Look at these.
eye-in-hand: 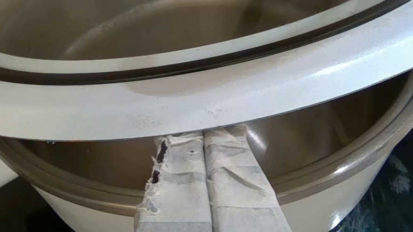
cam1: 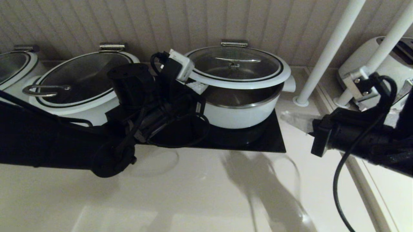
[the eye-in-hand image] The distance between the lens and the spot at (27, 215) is 277 millimetres.
